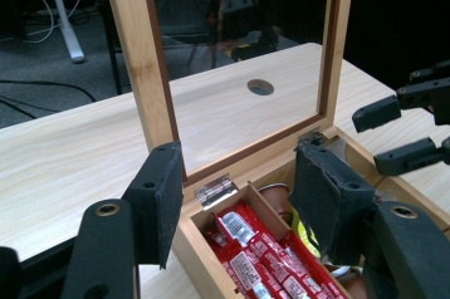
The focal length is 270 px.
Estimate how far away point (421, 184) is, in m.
0.386
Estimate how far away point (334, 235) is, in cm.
7.5
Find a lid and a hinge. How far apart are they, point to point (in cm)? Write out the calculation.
Lid: at (233, 108), depth ≈ 24.0 cm
Hinge: at (213, 192), depth ≈ 24.9 cm
Offset across the image ≈ 7.7 cm
Depth offset = 24.9 - 24.0 = 0.9 cm
Distance = √(offset across the image² + depth offset²) = √(7.7² + 0.9²) = 7.8 cm
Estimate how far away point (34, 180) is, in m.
0.319
